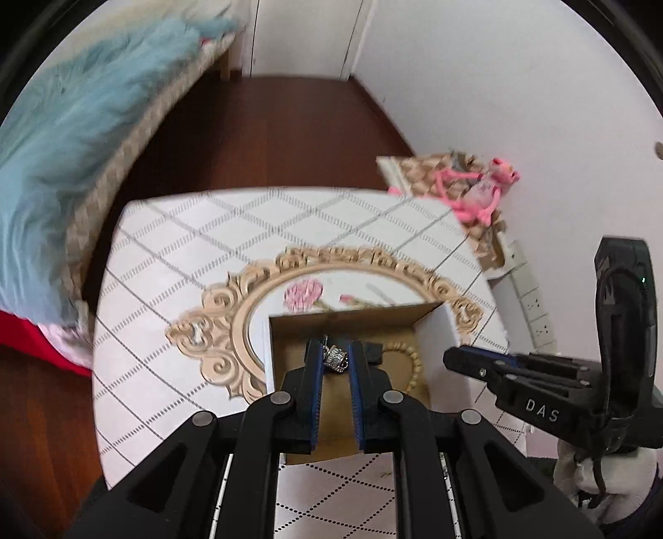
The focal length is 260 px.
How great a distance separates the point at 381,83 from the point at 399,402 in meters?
1.907

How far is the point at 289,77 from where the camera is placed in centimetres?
161.6

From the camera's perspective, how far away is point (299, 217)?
13.37 inches

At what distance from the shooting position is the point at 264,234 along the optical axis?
1.035ft

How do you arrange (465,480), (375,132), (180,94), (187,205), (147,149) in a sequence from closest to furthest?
1. (465,480)
2. (187,205)
3. (180,94)
4. (147,149)
5. (375,132)

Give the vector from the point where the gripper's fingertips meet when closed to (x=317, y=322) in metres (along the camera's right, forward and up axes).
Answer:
(-0.014, 0.096, -0.002)

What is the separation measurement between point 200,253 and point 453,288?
1.142ft

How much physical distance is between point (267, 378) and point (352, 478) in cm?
15.1

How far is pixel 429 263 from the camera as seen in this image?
35.2cm

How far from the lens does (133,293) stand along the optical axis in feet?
0.784

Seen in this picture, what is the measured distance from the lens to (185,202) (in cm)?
31.3

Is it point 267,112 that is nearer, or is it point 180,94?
point 180,94

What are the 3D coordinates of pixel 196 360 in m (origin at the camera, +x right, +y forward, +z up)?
(-0.143, 0.229, -0.082)

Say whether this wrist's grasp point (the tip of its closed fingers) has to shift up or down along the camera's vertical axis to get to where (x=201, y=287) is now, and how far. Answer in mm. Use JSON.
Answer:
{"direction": "up", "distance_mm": 28}

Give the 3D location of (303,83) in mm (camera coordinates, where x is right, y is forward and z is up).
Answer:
(-247, 1584, 1605)

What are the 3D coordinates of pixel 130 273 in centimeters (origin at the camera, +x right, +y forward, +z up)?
(-26.0, 24.9, 1.1)

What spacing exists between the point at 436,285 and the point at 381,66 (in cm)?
176.7

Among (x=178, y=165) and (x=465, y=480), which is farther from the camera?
(x=178, y=165)

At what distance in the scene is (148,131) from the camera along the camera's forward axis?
17.15 inches

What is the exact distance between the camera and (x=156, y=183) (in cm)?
84.7

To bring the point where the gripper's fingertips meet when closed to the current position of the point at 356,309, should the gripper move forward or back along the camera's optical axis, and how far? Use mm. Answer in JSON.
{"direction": "forward", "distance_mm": 88}

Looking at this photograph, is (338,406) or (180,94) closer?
(338,406)

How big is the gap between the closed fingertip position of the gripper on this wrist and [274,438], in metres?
0.072

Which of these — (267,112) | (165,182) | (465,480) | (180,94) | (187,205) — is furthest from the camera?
(267,112)

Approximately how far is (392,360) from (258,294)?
0.551ft

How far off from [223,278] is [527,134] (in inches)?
35.61

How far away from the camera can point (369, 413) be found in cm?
7.3
